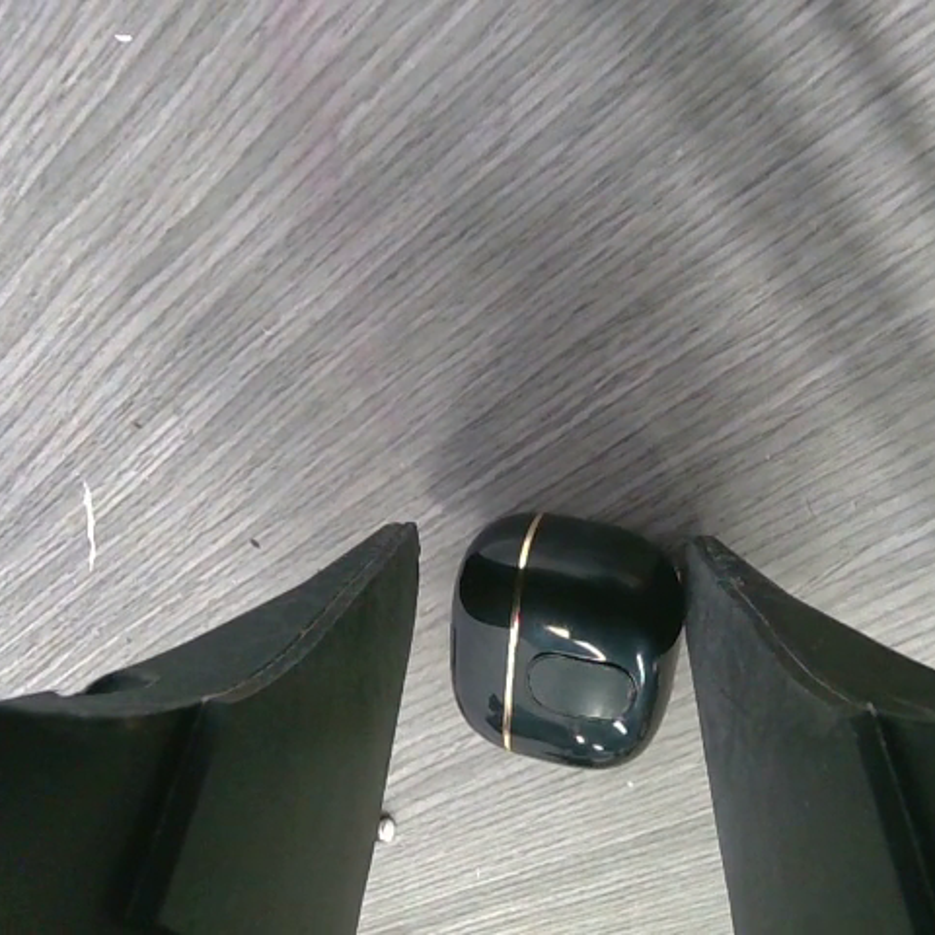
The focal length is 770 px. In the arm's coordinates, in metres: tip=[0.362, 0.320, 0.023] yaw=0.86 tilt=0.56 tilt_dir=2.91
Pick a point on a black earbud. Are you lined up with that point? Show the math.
Black earbud: pixel (569, 604)
Where the gripper would land: (547, 558)
Offset right in the image ≈ 0.008 m
Offset up in the image ≈ -0.001 m
Image right, in the arm's axes = (cos(yaw), sin(yaw)) = (cos(0.86), sin(0.86)) = (0.652, 0.758)
Image up, in the arm's axes = (-sin(yaw), cos(yaw)) = (-0.758, 0.652)
Move = offset right × image right + offset up × image up = 0.008 × (0.652, 0.758) + (-0.001) × (-0.758, 0.652) = (0.006, 0.005) m
Target = tip + move = (0.362, 0.320) + (0.006, 0.005) = (0.368, 0.325) m
Length of the move = √(0.006² + 0.005²) = 0.008 m
Lined up (within 0.02 m)? 0.008 < 0.02, so yes
